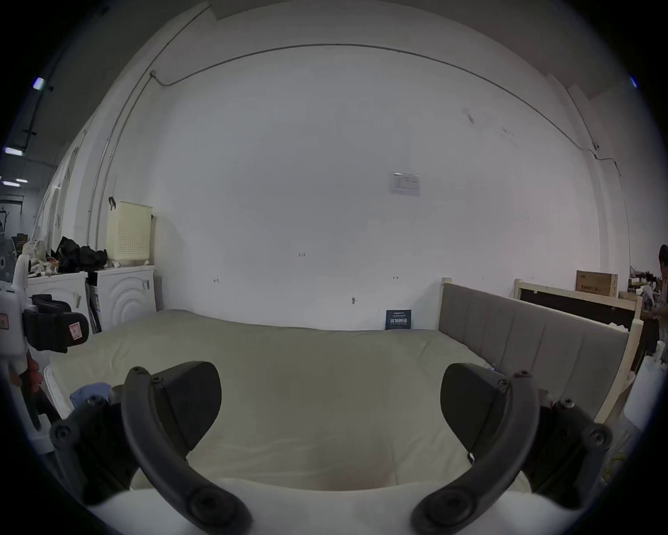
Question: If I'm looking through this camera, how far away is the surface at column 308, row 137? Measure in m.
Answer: 1.21 m.

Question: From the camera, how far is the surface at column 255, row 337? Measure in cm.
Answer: 99 cm.

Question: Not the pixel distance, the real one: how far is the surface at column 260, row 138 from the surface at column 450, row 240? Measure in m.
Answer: 1.58 m.

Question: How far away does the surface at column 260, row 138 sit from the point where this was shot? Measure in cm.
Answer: 122 cm.

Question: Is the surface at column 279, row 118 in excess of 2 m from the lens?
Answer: No.

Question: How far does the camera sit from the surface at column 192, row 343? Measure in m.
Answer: 0.77 m.

